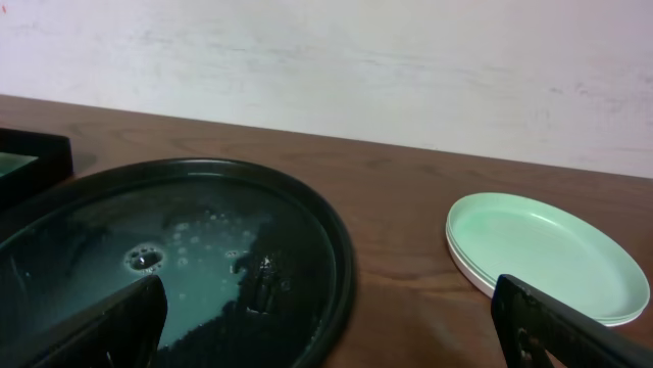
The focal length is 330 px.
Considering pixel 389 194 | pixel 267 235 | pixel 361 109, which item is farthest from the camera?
pixel 361 109

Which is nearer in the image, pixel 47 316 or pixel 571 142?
pixel 47 316

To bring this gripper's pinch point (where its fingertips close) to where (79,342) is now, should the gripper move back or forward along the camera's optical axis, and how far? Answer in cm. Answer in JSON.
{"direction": "back", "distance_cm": 3.1}

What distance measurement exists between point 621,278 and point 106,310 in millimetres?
434

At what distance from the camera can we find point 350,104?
1.892ft

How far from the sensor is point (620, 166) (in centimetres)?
55.7

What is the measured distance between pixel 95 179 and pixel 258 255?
23.6cm

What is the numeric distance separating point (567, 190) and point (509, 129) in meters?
0.130

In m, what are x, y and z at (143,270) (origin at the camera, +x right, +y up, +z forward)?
(-0.169, -0.082, 0.309)

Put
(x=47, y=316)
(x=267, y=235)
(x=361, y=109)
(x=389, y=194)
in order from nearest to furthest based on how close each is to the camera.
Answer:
(x=47, y=316)
(x=267, y=235)
(x=389, y=194)
(x=361, y=109)

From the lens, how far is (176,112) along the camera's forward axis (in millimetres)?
638

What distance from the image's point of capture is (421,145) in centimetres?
59.3

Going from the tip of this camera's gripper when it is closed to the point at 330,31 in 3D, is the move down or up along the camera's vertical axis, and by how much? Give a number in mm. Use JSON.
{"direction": "up", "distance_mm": 274}

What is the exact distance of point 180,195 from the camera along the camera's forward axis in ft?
1.351

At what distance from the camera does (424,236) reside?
1.276 ft

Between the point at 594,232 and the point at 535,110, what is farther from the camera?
the point at 535,110

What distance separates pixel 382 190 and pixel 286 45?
11.30 inches

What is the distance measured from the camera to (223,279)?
0.308 m

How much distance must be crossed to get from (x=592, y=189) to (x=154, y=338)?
2.086 ft

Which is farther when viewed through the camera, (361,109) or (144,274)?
(361,109)

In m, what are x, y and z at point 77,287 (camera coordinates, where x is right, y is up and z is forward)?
(-0.216, -0.092, 0.287)

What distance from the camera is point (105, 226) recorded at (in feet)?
1.164

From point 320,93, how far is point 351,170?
156 millimetres

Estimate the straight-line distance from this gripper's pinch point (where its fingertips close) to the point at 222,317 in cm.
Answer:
21.2

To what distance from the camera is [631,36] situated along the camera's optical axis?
0.463 meters

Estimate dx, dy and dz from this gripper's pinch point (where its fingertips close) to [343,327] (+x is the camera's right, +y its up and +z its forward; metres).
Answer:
(0.017, -0.086, 0.181)

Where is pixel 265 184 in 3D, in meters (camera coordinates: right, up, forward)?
(-0.077, -0.003, 0.444)
